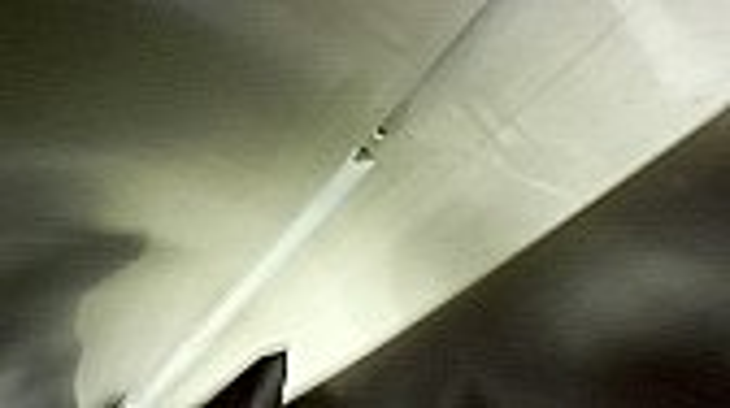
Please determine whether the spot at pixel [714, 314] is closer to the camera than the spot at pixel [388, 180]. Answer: yep
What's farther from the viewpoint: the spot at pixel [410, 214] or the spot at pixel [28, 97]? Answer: the spot at pixel [410, 214]
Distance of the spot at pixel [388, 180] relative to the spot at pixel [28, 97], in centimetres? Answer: 65.5cm
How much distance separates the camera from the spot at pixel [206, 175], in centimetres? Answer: 34.2cm
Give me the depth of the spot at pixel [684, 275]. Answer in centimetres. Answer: 23.7cm
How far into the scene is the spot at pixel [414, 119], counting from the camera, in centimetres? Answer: 76.4cm
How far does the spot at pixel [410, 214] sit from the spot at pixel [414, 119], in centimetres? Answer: 19.2cm
